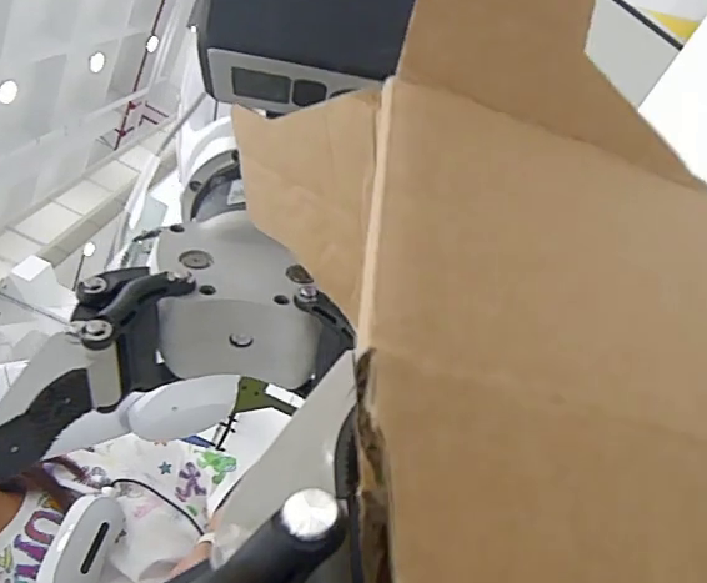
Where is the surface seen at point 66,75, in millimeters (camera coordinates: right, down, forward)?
(-2944, -2224, 6434)

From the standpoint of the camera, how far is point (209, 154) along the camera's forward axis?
10.89 inches

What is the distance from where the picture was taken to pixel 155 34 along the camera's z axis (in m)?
7.254

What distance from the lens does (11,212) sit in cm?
627.5

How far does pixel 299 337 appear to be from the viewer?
0.714ft

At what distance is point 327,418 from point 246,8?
120 millimetres

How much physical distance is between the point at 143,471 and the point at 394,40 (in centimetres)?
91.5

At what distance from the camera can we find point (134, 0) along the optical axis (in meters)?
6.722

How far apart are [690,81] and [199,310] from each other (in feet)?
1.403

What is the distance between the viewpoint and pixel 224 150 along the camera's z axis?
0.883 ft

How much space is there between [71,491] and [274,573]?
954 millimetres

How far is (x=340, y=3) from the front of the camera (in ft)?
0.557

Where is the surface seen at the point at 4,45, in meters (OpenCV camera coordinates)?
(-3.067, -2.165, 5.507)

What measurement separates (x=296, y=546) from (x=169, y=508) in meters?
0.933

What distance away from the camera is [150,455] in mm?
964

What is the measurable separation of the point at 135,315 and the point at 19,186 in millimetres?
6994

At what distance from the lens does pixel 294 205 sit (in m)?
0.145

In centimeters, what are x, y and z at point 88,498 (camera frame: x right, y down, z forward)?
(-39.1, 30.1, 87.2)
